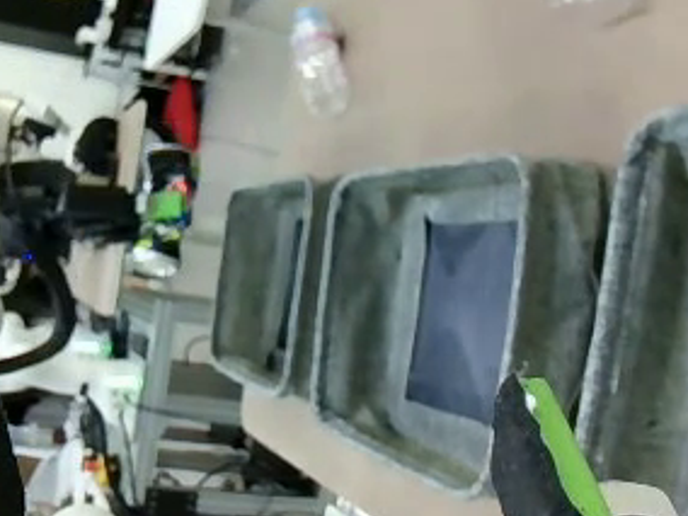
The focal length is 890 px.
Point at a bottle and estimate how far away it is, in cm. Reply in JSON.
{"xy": [313, 42], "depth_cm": 103.5}
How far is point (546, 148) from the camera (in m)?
0.623
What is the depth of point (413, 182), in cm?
70.4
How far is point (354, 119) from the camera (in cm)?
97.9
